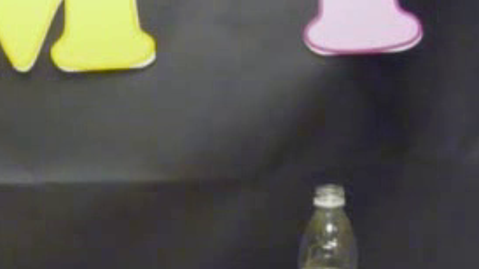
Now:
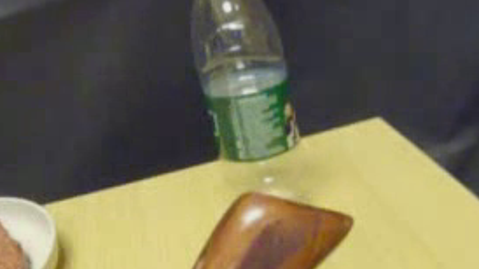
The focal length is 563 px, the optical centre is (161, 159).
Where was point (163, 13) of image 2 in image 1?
[275, 211]
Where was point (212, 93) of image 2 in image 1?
out of view
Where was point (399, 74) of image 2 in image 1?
out of view
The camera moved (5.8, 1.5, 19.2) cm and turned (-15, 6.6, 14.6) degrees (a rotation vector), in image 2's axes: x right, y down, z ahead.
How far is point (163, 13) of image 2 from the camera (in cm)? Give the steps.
Match in image 1: (275, 211)
Lens distortion: too large to triangulate
Depth by eye ≈ 59.1 cm
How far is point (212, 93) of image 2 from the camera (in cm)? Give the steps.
Match in image 1: out of view, so can't triangulate
Depth by eye ≈ 38.7 cm
